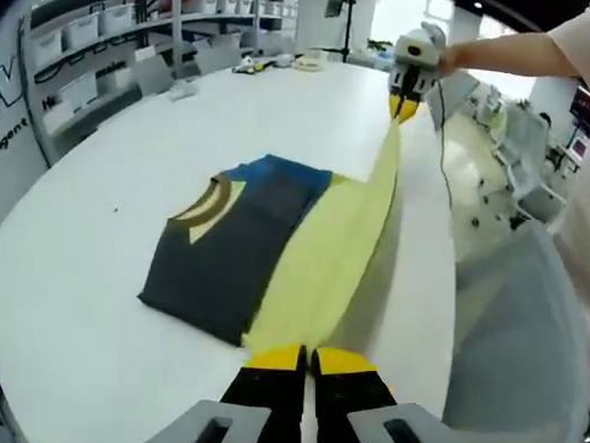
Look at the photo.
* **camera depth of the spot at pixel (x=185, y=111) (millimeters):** 712
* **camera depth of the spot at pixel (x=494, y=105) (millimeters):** 3076
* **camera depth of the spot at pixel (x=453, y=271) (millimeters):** 310
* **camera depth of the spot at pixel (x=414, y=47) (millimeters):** 286
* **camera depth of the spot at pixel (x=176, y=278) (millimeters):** 284
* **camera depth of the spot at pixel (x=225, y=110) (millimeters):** 698
